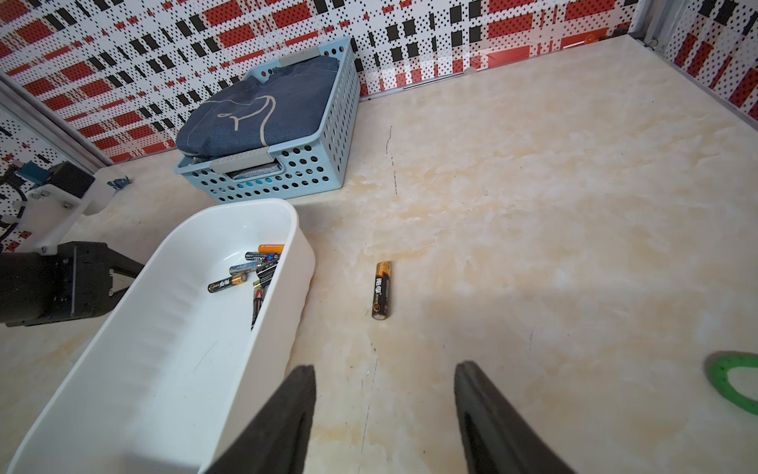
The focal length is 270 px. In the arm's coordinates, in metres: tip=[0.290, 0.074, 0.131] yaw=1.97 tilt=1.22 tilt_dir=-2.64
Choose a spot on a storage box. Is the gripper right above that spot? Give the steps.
Storage box: pixel (175, 376)
Spot straight below the gripper: (429, 437)
Gap right in the picture ≈ -0.242 m
Gap up in the picture ≈ 0.049 m
Picture right, in the arm's axes = (cos(yaw), sin(yaw)) = (cos(1.97), sin(1.97)) = (-0.389, 0.921)
Picture up, in the arm's axes = (-sin(yaw), cos(yaw)) = (-0.921, -0.389)
Move = gap right · picture right + gap up · picture up = -0.242 · (-0.389, 0.921) + 0.049 · (-0.921, -0.389) = (0.049, -0.242) m
Target = tip + move = (0.290, 0.074) + (0.049, -0.242) = (0.339, -0.168) m
Distance to move = √(0.049² + (-0.242)²) = 0.247 m
Lined up (within 0.02 m)? 0.247 ≥ 0.02, so no
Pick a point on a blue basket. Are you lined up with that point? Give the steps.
Blue basket: pixel (312, 158)
Spot straight below the gripper: (429, 437)
Gap right in the picture ≈ -0.106 m
Gap up in the picture ≈ 0.252 m
Picture right, in the arm's axes = (cos(yaw), sin(yaw)) = (cos(1.97), sin(1.97)) = (-0.389, 0.921)
Picture up, in the arm's axes = (-sin(yaw), cos(yaw)) = (-0.921, -0.389)
Move = gap right · picture right + gap up · picture up = -0.106 · (-0.389, 0.921) + 0.252 · (-0.921, -0.389) = (-0.191, -0.196) m
Target = tip + move = (0.290, 0.074) + (-0.191, -0.196) = (0.099, -0.122) m
Distance to move = √((-0.191)² + (-0.196)²) = 0.274 m
Lined up (within 0.02 m)? 0.274 ≥ 0.02, so no
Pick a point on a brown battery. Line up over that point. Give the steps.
Brown battery: pixel (380, 308)
Spot straight below the gripper: (429, 437)
Gap right in the picture ≈ -0.031 m
Gap up in the picture ≈ 0.085 m
Picture right, in the arm's axes = (cos(yaw), sin(yaw)) = (cos(1.97), sin(1.97)) = (-0.389, 0.921)
Picture up, in the arm's axes = (-sin(yaw), cos(yaw)) = (-0.921, -0.389)
Move = gap right · picture right + gap up · picture up = -0.031 · (-0.389, 0.921) + 0.085 · (-0.921, -0.389) = (-0.066, -0.062) m
Target = tip + move = (0.290, 0.074) + (-0.066, -0.062) = (0.224, 0.012) m
Distance to move = √((-0.066)² + (-0.062)²) = 0.091 m
Lined up before moving (within 0.02 m)? 0.091 ≥ 0.02, so no
